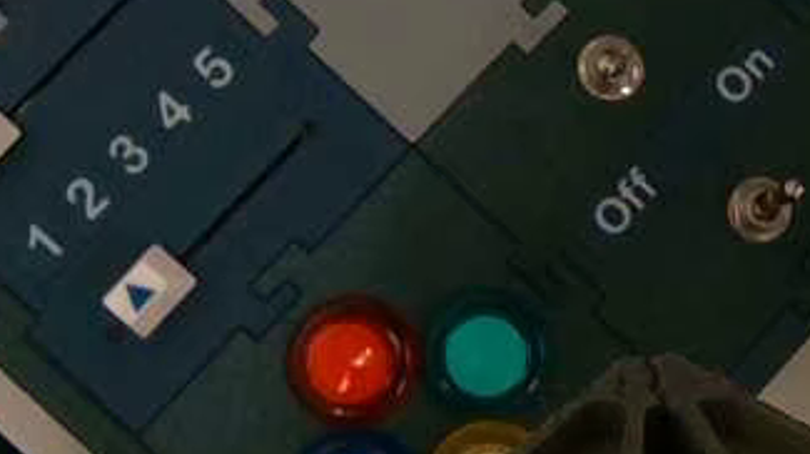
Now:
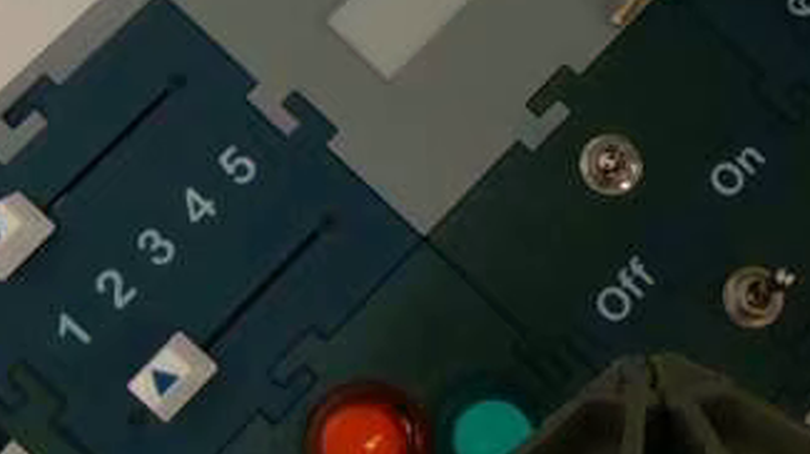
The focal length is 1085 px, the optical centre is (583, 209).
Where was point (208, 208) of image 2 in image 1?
[183, 113]
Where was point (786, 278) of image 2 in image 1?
[795, 190]
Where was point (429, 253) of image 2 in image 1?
[418, 161]
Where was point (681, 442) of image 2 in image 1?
on the gripper
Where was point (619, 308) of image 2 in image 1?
[618, 219]
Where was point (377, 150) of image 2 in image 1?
[361, 53]
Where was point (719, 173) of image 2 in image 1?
[725, 78]
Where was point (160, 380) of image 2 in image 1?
[136, 295]
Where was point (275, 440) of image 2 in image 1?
[258, 356]
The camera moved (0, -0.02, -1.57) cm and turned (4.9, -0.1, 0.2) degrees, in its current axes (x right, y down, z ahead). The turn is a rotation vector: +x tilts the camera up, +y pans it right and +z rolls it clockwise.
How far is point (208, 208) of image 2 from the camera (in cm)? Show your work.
Same point in image 1: (183, 113)
Lens distortion: small
Without the rotation = (183, 113) rotated by (-4.9, 0.1, -0.2) degrees = (187, 207)
Disparity in x = 187 - 208 = -21 px
Pixels from centre = 187 - 583 = -396 px
Depth = (focal length * move right - pixels from centre * move ahead) / disparity = (1085 * 0 - (-396) * (-1.57)) / (-21) = (0 - 621.72) / (-21) = -621.72 / (-21) = 29.6 cm
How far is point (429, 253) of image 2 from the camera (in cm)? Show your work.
Same point in image 1: (418, 161)
Lens distortion: small
Without the rotation = (418, 161) rotated by (-4.9, 0.1, -0.2) degrees = (420, 254)
Disparity in x = 420 - 429 = -9 px, too small to triangulate
Estimated depth: about 29.1 cm
